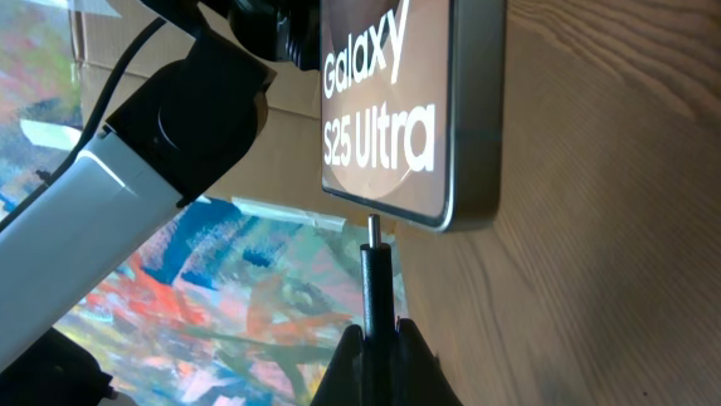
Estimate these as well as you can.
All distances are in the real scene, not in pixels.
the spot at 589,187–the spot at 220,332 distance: 0.99 metres
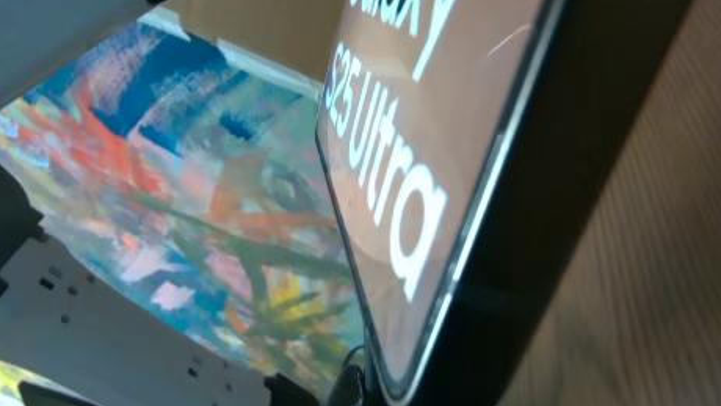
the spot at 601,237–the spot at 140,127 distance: 0.84 metres
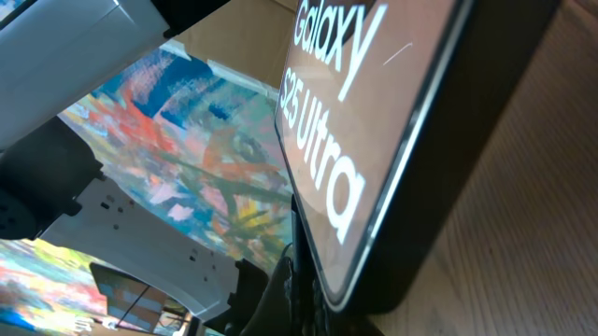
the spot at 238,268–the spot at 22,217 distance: 0.22 metres
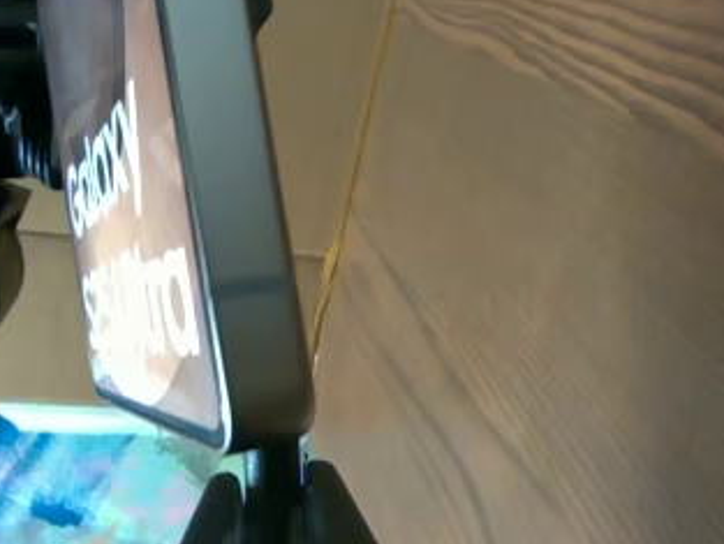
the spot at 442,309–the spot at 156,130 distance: 0.47 metres
